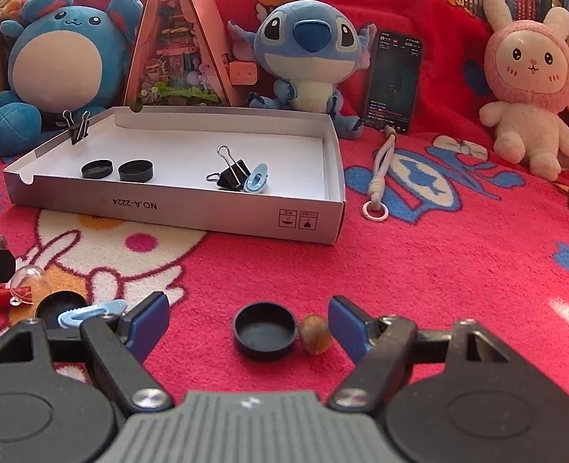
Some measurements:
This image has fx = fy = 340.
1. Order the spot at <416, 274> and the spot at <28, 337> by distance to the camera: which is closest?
The spot at <28, 337>.
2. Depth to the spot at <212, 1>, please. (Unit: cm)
43.8 centimetres.
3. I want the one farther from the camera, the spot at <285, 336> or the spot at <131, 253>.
The spot at <131, 253>.
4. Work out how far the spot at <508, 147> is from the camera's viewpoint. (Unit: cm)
41.9 centimetres.
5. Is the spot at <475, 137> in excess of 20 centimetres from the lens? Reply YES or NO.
YES.
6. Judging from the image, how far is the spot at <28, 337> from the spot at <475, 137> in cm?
58.1 centimetres.
